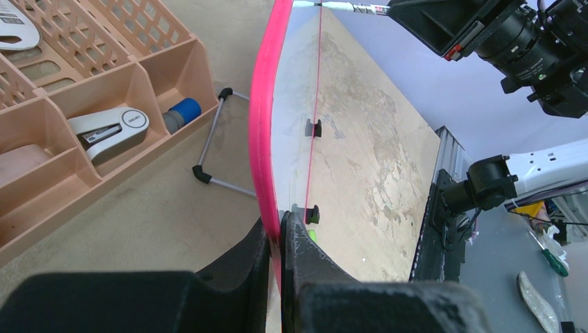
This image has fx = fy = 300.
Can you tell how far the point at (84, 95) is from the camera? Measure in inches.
Approximately 9.7 in.
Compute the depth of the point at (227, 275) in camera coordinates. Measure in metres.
I'd say 0.073 m.
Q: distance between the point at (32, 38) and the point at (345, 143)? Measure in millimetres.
Looks like 448 mm.
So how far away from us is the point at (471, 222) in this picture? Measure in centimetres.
Close to 66.0 cm.
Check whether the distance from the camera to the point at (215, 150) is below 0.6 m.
yes
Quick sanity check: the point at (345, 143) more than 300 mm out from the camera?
yes
